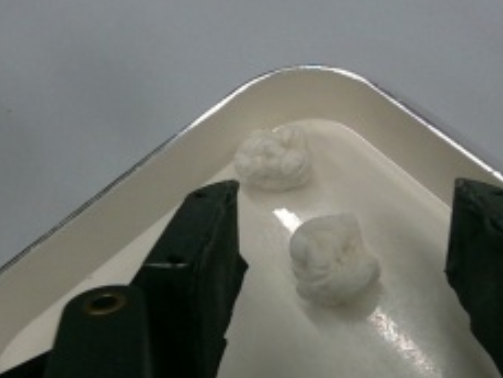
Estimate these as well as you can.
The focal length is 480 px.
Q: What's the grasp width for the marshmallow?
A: Roughly 1.9 cm
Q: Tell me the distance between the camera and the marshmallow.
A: Roughly 11.3 cm
